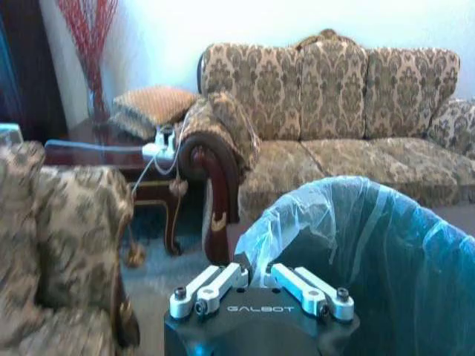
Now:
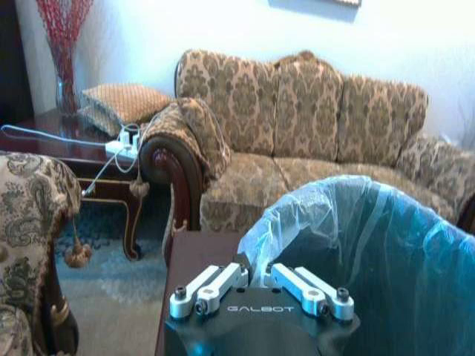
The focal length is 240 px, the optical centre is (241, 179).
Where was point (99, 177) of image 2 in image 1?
[141, 181]
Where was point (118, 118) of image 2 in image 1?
[150, 121]
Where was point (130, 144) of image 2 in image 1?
[166, 146]
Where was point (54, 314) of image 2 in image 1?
[123, 312]
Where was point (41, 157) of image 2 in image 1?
[101, 168]
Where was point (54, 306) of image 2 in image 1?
[122, 305]
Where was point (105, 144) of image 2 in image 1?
[141, 148]
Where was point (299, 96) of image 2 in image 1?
[323, 76]
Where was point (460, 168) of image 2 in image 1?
out of view
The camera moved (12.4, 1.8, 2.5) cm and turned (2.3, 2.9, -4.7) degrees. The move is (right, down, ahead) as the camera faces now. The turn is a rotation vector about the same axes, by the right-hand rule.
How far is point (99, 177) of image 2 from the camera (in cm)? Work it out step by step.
Match in image 1: (141, 181)
Lens distortion: small
With the camera's turn undone = (141, 181) rotated by (-2.3, -2.9, 4.7) degrees = (126, 182)
Parallax in x = 126 - 99 = 27 px
Pixels from centre = 126 - 241 = -115 px
Depth = (focal length * move right - pixels from centre * move ahead) / parallax = (240 * 12.4 - (-115) * 2.5) / 27 = (2976 - (-287.5)) / 27 = 3263.5 / 27 = 120.9 cm
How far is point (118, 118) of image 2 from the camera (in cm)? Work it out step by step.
Match in image 1: (150, 121)
Lens distortion: small, but non-square pixels can throw off triangulation
Depth: about 137.3 cm
